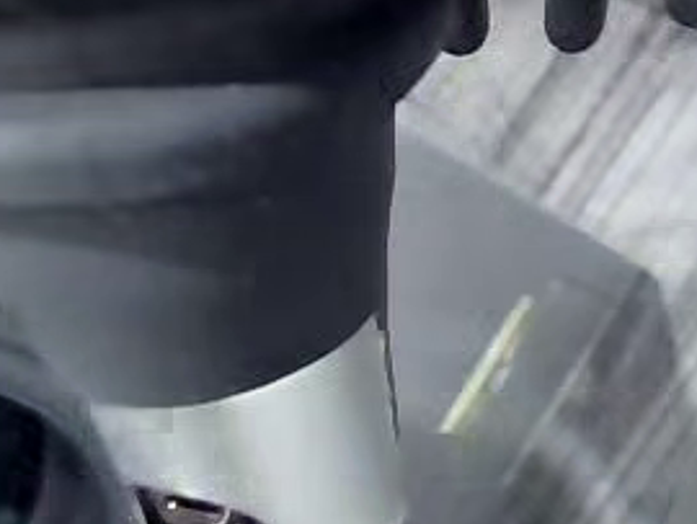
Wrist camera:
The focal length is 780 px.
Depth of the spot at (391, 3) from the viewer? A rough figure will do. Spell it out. Sixty-one millimetres
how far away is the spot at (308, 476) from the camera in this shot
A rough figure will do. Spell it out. Eighty-nine millimetres
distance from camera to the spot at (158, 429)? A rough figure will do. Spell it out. Seventy-eight millimetres
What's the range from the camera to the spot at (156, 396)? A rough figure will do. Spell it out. Seventy-five millimetres
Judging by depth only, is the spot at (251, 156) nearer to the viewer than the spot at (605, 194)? Yes
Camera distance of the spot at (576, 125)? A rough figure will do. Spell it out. Six hundred twenty-three millimetres
